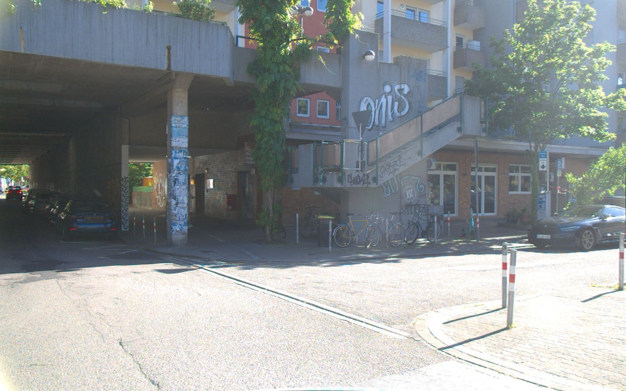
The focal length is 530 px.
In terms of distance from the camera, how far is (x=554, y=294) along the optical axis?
8411 millimetres

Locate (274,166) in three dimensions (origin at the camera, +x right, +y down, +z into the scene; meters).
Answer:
(-1.41, -0.81, 17.01)

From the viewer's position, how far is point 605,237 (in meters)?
16.8

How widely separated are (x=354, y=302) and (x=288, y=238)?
10.0 meters

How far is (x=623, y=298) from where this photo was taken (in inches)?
309

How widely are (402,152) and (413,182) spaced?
243cm

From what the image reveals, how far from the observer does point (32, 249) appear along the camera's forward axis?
16741 millimetres

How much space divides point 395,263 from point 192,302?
6273 mm

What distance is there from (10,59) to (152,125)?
376 inches

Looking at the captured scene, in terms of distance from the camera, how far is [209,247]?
1627 cm

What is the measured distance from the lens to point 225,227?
74.4ft

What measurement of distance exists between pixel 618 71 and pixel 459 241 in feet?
79.5

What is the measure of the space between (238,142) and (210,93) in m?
6.09

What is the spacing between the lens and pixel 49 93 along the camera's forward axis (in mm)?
18686

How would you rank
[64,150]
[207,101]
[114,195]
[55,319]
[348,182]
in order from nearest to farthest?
[55,319] → [348,182] → [207,101] → [114,195] → [64,150]

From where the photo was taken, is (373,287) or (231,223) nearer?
(373,287)

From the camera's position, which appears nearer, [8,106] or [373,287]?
[373,287]

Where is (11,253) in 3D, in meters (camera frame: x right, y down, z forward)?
(-9.02, 1.73, 15.50)

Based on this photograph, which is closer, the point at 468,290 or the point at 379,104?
the point at 468,290

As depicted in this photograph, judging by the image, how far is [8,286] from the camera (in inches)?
391

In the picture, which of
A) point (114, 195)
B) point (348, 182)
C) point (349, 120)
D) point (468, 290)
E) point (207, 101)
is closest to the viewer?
point (468, 290)

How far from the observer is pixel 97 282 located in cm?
1043

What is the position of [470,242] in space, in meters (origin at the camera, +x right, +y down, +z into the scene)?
(5.14, 1.61, 17.77)
